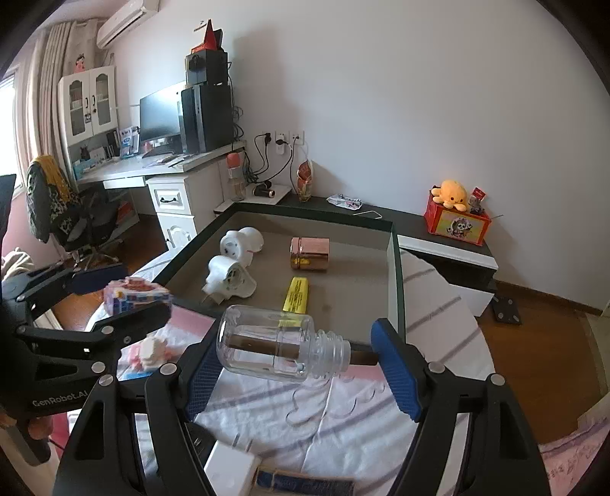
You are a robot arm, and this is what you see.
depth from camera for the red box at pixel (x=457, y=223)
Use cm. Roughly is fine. 95 centimetres
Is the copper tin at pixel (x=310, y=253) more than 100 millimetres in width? no
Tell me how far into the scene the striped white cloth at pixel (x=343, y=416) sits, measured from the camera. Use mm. 179 millimetres
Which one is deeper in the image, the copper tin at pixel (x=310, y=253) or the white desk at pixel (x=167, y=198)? the white desk
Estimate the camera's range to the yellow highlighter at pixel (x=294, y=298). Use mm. 278 millimetres
